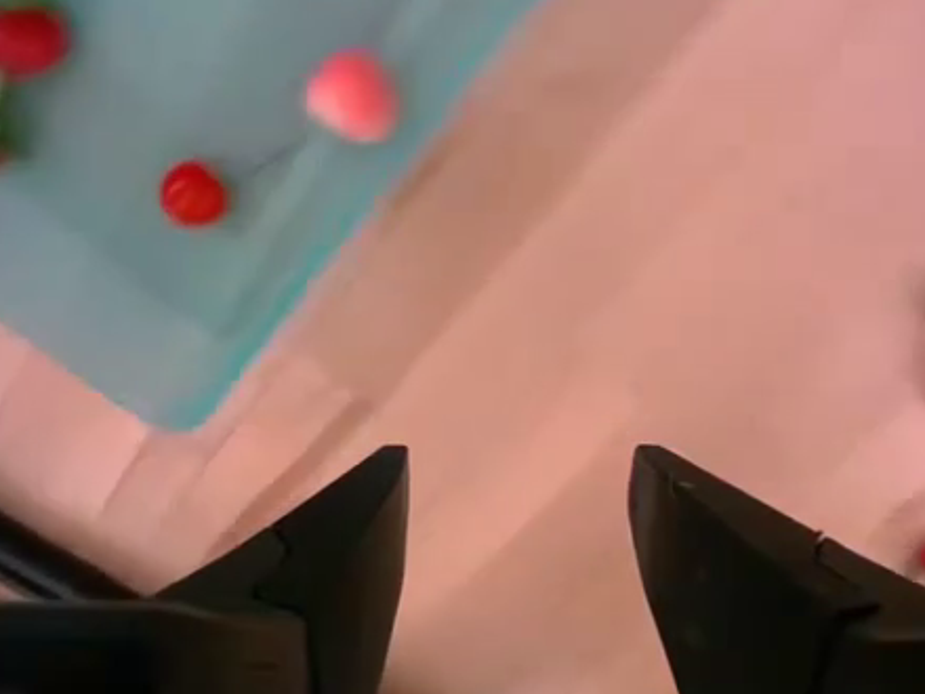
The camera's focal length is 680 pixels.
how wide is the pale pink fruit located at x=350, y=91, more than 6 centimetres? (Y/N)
N
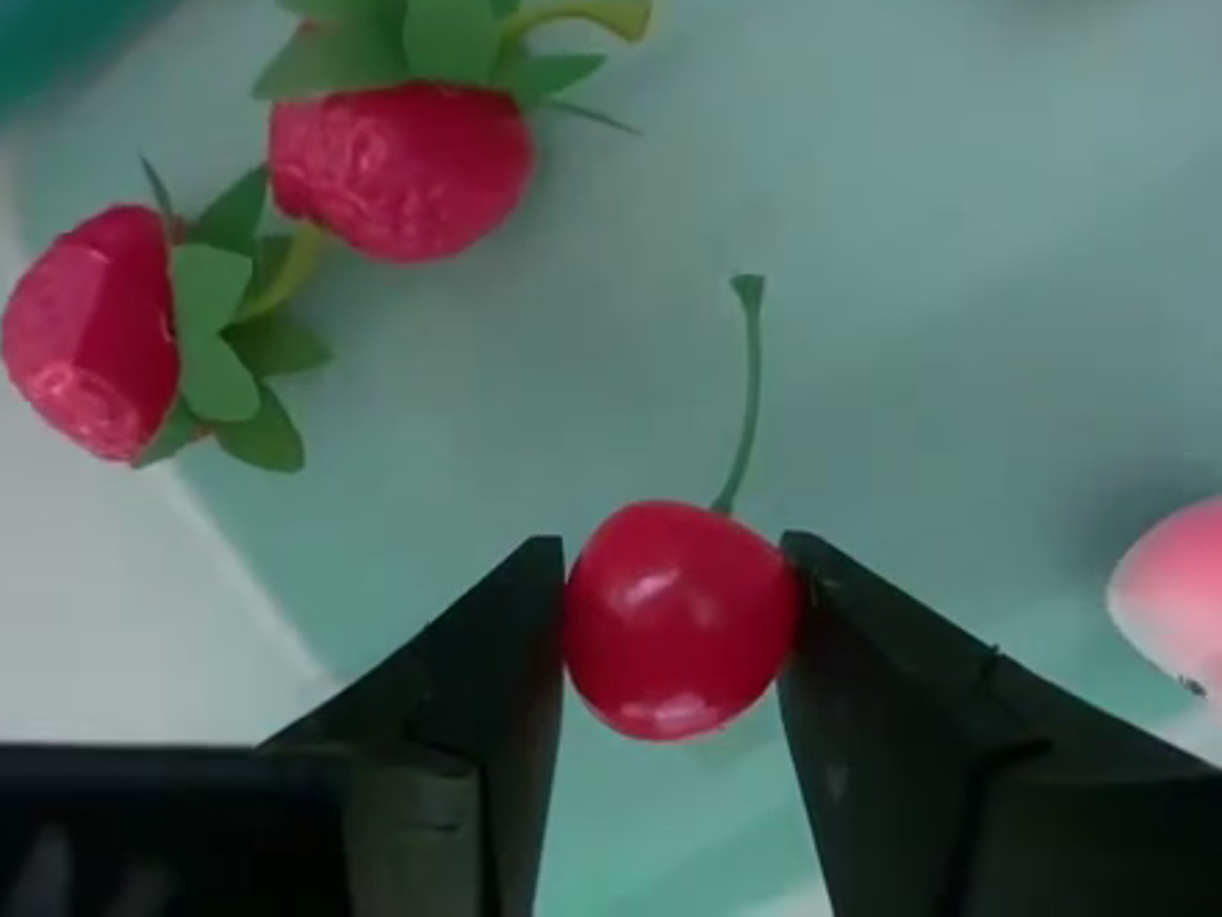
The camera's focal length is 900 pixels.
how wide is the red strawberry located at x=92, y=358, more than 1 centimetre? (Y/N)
Y
